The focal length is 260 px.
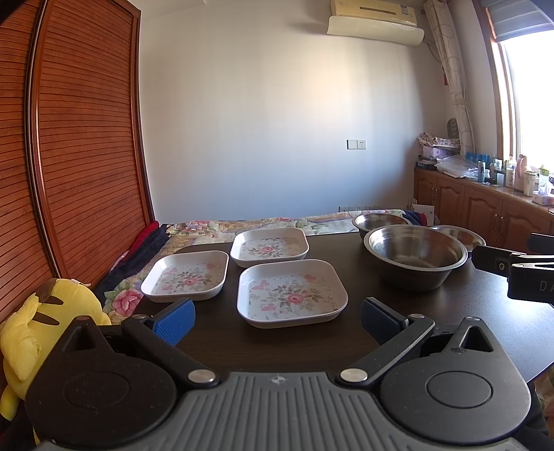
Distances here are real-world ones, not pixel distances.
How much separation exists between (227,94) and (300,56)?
725mm

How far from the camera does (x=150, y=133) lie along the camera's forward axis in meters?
2.017

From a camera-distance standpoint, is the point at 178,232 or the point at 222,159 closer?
the point at 178,232

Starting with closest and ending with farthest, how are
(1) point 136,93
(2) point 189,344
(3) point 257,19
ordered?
1. (2) point 189,344
2. (1) point 136,93
3. (3) point 257,19

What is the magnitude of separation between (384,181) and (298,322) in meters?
2.218

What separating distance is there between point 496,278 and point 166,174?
241.1cm

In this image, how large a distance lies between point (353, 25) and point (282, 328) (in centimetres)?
231.7

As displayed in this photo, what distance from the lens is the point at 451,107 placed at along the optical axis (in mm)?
1828

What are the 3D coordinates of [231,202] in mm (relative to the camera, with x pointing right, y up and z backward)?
(-431, 341, -2267)

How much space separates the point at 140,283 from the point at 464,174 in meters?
2.041

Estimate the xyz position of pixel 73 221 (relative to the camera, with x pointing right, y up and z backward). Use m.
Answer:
(-0.733, 0.068, -0.701)

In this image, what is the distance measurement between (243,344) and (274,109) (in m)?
2.100

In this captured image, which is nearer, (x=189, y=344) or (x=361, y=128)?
(x=189, y=344)

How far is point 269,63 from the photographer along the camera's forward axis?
183.6cm

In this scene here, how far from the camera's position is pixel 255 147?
6.901 feet

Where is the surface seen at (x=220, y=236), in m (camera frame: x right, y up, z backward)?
(-0.315, 0.023, -1.356)

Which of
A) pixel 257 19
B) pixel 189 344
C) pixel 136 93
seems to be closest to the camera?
pixel 189 344

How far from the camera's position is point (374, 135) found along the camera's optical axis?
206.1 centimetres

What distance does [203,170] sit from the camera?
85.05 inches

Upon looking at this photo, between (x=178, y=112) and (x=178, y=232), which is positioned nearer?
(x=178, y=232)

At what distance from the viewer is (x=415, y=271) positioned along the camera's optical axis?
0.304m

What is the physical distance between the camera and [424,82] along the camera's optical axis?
6.047 feet

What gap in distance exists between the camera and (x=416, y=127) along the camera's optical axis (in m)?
2.013
